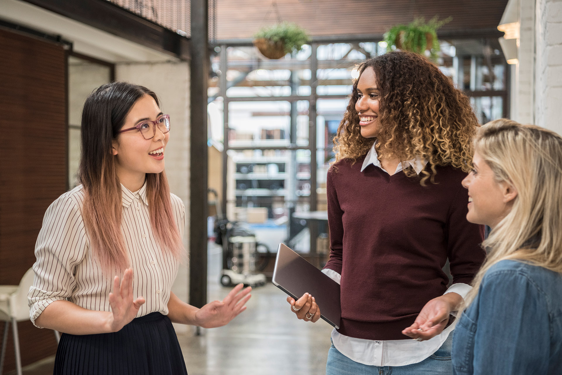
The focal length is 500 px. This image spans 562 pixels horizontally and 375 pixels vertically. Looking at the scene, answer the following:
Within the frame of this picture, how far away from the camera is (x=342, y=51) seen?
26.2 feet

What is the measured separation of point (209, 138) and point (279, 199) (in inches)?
103

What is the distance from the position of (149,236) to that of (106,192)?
0.63 feet

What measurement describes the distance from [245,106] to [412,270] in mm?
7170

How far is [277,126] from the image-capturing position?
837 cm

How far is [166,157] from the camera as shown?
5.20 metres

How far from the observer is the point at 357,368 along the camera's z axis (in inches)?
56.8

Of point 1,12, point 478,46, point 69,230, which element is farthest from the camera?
point 478,46

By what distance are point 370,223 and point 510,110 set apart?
681 cm

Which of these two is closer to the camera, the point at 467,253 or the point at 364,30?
the point at 467,253

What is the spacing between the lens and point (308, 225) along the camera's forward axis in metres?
8.22

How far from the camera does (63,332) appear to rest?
139 centimetres

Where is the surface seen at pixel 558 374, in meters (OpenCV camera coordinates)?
(0.54, 0.36, 0.97)

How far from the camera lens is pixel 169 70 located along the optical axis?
5180 millimetres

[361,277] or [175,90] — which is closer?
[361,277]

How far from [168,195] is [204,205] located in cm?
354

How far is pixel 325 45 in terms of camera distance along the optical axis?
8023 millimetres

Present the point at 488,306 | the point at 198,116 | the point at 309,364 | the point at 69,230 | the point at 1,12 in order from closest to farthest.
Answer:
the point at 488,306 → the point at 69,230 → the point at 1,12 → the point at 309,364 → the point at 198,116

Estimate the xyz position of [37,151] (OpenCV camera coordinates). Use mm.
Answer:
(-2054, -301, 4199)

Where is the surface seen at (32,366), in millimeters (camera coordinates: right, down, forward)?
(-2064, 1482, 4141)

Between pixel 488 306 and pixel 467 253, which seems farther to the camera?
pixel 467 253

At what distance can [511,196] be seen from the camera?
3.38 feet

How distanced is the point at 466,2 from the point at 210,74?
4.08 m
